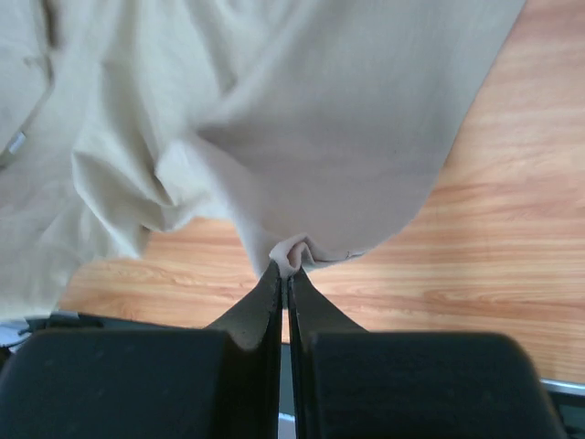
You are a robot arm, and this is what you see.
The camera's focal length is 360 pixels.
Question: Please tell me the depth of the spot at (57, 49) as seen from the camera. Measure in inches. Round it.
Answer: 12

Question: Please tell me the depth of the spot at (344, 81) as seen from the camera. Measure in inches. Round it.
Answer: 9

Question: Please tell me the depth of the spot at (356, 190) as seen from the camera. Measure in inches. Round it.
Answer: 10

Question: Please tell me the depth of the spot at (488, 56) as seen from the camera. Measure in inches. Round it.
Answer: 8

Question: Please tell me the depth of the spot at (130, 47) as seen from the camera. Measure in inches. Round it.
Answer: 11

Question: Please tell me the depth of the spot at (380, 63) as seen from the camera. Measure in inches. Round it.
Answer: 8

